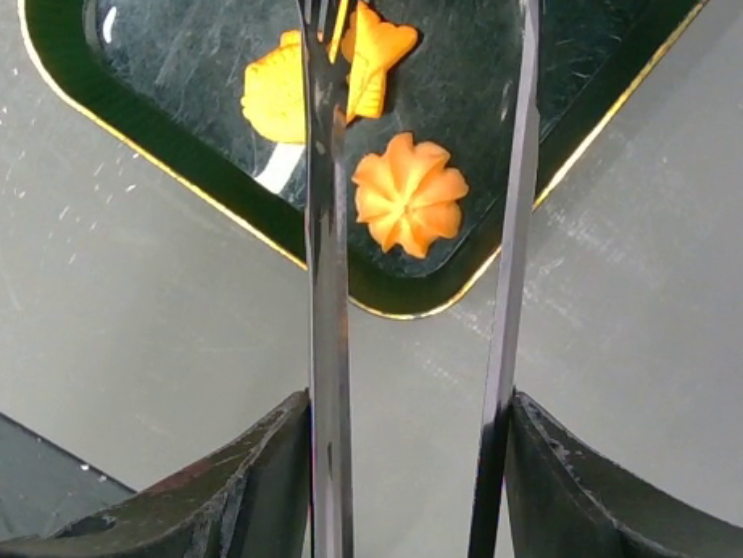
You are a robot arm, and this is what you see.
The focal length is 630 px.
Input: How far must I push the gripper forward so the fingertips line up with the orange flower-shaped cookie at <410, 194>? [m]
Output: around 0.100 meters
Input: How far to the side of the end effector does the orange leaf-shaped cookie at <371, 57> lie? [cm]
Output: left 1.4 centimeters
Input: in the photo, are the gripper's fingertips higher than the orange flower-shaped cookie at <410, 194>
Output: no
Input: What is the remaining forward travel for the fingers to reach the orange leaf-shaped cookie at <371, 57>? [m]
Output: around 0.121 meters
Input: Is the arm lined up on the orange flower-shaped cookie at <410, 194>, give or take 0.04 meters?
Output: yes
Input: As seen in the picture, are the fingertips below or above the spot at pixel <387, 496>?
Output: above
